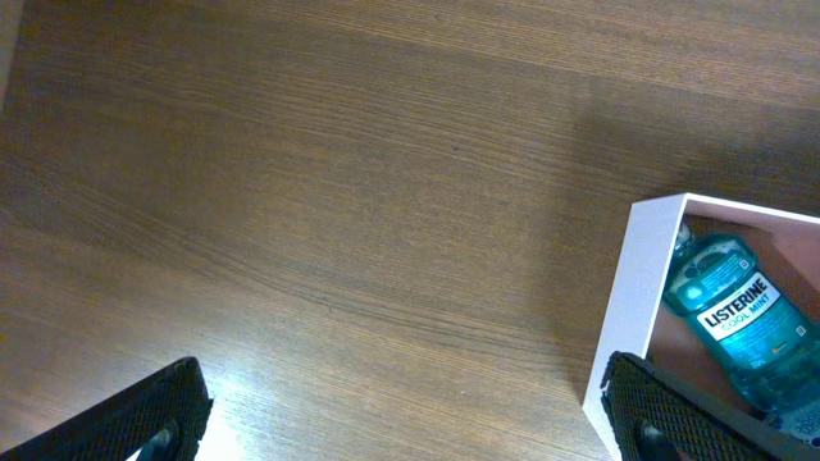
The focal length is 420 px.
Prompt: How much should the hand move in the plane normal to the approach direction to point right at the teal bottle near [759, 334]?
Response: right by 267 mm, then down by 138 mm

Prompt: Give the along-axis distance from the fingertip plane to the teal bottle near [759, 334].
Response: approximately 178 mm

